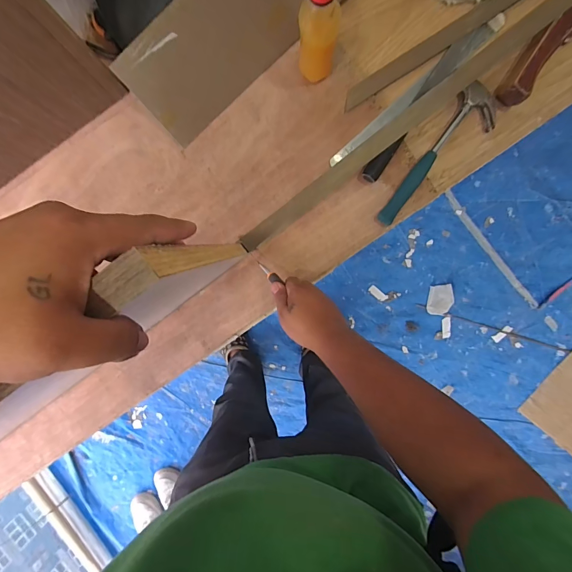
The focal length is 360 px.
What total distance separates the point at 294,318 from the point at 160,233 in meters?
0.286

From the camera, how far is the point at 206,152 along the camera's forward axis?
0.567 meters

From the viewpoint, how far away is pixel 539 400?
1.231 meters

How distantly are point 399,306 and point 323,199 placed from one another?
0.744 m

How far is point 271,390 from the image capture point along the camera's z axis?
1.254m

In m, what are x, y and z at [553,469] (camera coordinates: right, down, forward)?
(0.928, 0.636, 1.239)

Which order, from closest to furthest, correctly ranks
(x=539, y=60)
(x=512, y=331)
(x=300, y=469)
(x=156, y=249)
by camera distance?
1. (x=156, y=249)
2. (x=300, y=469)
3. (x=539, y=60)
4. (x=512, y=331)

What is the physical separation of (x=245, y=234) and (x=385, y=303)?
2.487ft

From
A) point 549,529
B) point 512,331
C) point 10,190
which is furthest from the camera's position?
point 512,331

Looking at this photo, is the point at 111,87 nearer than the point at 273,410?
Yes

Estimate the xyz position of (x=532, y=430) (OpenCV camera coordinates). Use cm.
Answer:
(82.6, 48.5, 119.7)

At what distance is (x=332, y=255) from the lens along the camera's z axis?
0.579 metres

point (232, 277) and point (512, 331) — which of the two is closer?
point (232, 277)

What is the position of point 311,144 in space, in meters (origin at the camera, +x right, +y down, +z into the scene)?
(0.041, -0.222, 0.561)

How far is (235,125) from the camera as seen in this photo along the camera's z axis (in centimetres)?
56.2

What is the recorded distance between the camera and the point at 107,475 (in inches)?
51.27

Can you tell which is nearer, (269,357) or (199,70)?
(199,70)

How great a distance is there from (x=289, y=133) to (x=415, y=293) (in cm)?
81.4

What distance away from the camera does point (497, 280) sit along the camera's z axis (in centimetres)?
119.8

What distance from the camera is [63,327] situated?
157 mm

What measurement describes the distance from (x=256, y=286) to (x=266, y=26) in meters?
0.379

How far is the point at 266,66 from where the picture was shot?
542 mm

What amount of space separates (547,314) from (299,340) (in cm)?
111.9
